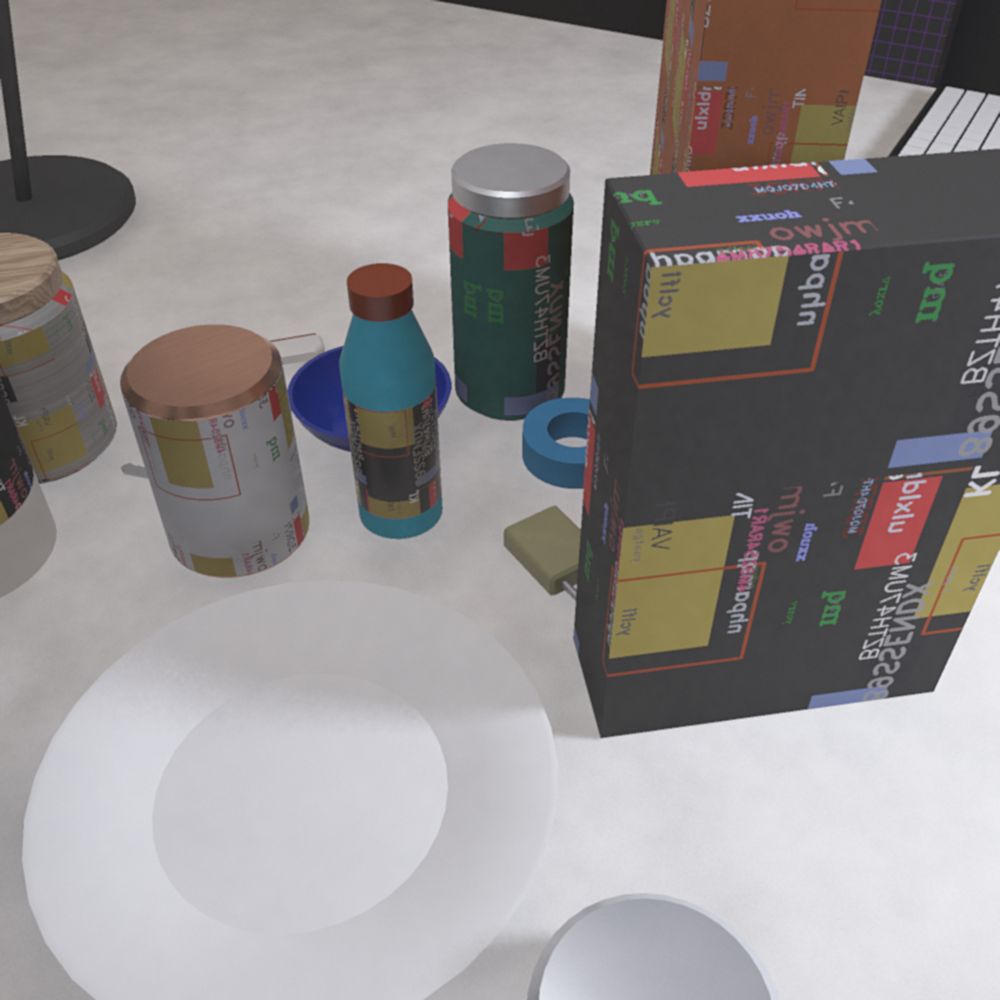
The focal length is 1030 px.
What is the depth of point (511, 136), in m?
0.93
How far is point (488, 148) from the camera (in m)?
0.56
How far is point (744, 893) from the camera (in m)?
0.40
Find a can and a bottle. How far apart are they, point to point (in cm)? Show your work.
Can: at (218, 448), depth ≈ 46.5 cm
Bottle: at (390, 405), depth ≈ 48.6 cm
Offset across the image ≈ 7.9 cm
Depth offset = 48.6 − 46.5 = 2.1 cm
Distance = √(offset across the image² + depth offset²) = √(7.9² + 2.1²) = 8.2 cm
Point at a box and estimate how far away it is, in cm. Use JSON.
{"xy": [788, 436], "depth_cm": 34.8}
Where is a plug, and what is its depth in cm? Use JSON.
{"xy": [299, 347], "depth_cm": 66.4}
